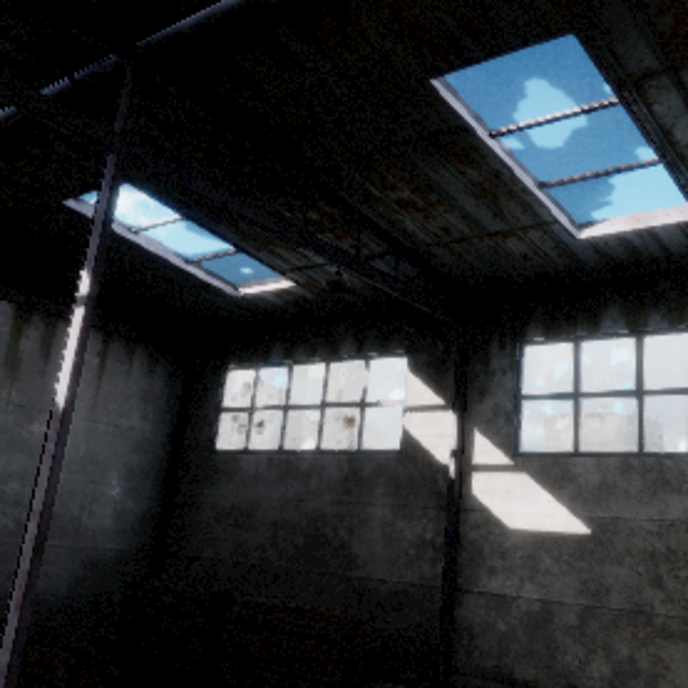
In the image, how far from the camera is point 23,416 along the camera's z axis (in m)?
17.0

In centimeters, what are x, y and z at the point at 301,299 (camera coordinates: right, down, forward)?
(-87, -104, 1718)

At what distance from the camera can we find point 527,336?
47.2 ft

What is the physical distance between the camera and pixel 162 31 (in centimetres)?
940

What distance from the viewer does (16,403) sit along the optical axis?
16894 mm

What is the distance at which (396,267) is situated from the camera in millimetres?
13616

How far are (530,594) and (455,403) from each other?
3.50 m

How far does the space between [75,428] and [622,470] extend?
37.8 ft

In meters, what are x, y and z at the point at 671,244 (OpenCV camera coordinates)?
(5.17, -1.61, 12.18)

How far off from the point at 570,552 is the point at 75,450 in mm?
10727

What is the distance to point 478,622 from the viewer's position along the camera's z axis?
13.7 m

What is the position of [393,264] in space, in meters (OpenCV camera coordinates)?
(0.96, -1.54, 14.68)

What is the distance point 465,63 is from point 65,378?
572 cm

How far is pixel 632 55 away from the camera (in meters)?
8.39

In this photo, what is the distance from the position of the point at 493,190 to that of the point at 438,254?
99.9 inches

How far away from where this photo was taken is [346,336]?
17265mm

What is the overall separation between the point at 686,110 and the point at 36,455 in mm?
14168

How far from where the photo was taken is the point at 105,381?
18530mm
